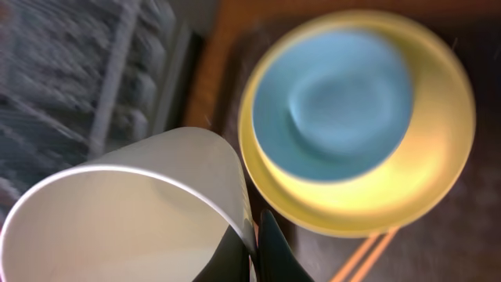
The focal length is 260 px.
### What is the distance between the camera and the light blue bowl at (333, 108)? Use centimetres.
23.5 centimetres

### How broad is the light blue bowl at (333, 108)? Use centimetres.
13.2 centimetres

